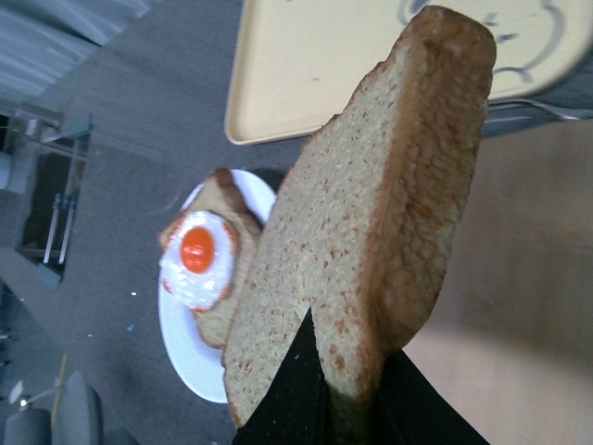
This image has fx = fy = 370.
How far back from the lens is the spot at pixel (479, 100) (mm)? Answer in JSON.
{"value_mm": 72}

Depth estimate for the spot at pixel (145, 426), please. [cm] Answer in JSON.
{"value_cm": 44.6}

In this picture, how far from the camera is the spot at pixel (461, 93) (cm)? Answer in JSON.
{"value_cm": 7.1}

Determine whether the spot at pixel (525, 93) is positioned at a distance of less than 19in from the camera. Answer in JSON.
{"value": true}

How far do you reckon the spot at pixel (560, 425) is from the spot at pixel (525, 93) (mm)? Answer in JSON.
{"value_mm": 158}

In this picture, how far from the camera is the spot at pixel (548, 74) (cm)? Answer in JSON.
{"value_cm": 18.5}

